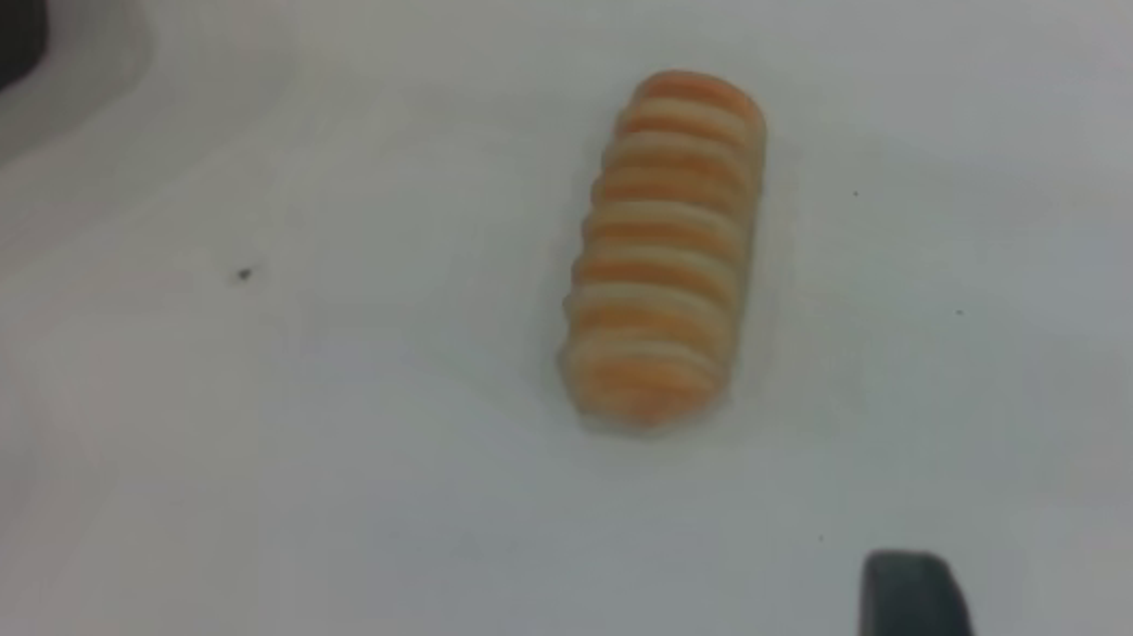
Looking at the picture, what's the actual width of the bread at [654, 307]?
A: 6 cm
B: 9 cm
A
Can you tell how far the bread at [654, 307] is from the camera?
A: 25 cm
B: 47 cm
B
